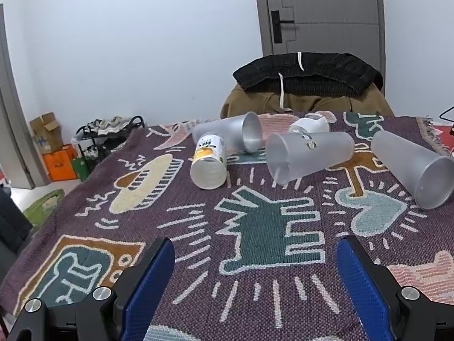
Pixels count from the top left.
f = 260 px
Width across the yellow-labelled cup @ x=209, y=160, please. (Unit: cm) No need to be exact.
6 cm.
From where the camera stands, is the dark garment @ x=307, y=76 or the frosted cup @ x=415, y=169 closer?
The frosted cup.
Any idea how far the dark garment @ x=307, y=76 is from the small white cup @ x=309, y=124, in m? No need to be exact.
0.37 m.
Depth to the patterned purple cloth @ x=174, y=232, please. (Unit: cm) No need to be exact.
36 cm.
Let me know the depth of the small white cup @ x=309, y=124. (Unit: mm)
505 mm.
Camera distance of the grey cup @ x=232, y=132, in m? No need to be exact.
0.52 m.
